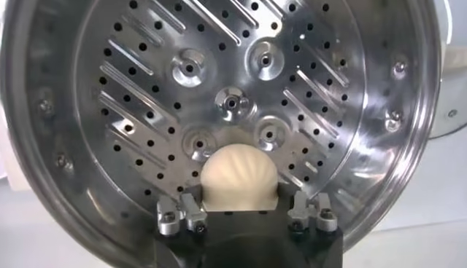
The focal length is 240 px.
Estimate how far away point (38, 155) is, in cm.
16.2
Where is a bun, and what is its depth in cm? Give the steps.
Location: (238, 177)
Edge pixels: (200, 177), (278, 177)
Span in the image = 278 - 200 = 78 px
Real span: about 7.6 cm
Distance = focal length * real span / span in the image = 240 * 7.6 / 78 = 23.4 cm
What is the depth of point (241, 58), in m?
0.23
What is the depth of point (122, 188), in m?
0.24
